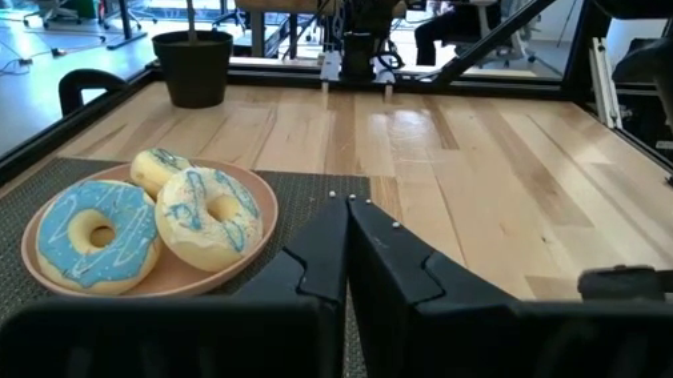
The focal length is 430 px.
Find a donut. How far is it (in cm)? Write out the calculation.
Pixel: (97, 236)
Edge pixels: (37, 238), (157, 238)
Size in the image = 157 - 37 = 120 px
Actual size ≈ 7.8 cm
Distance = focal length · actual size / size in the image = 430 · 7.8 / 120 = 27.9 cm
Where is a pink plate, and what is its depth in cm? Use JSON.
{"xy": [175, 278], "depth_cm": 31.1}
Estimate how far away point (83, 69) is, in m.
0.662
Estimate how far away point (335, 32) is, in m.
0.757
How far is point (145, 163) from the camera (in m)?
0.358
